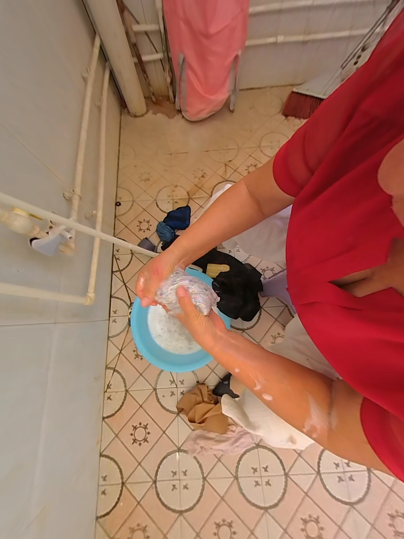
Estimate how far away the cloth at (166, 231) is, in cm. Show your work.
Edges: (157, 225), (171, 240)
Real span ≈ 10.4 cm
Apparent span = √((171 − 157)² + (240 − 225)²) = 21 px
Focal length ≈ 180 px
Depth = focal length × real span / apparent span = 180 × 10.4 / 21 = 89.1 cm
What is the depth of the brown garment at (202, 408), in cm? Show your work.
Edges: (186, 392), (225, 433)
Real span ≈ 21.3 cm
Apparent span = √((225 − 186)² + (433 − 392)²) = 57 px
Depth = focal length × real span / apparent span = 180 × 21.3 / 57 = 67.3 cm
